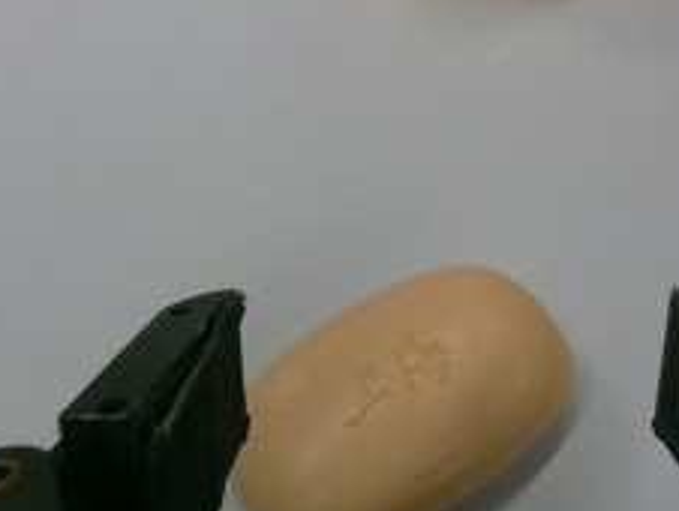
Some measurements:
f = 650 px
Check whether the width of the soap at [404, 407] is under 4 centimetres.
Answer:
no
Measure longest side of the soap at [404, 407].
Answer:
9.3 centimetres
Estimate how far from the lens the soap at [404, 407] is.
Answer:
16.0 centimetres
